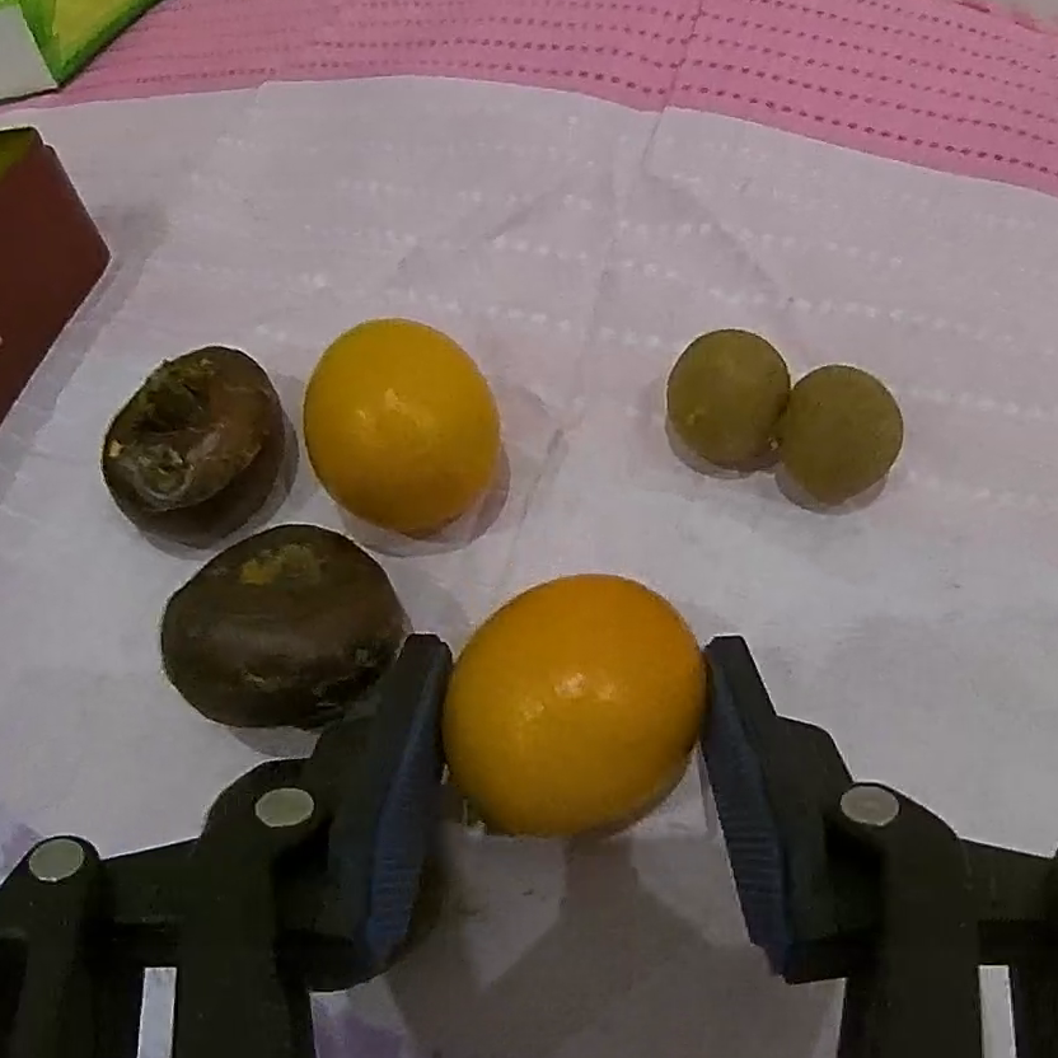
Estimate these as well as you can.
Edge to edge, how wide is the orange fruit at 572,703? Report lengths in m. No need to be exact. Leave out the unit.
0.03
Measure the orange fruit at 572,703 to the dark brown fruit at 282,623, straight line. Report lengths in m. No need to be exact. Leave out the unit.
0.05
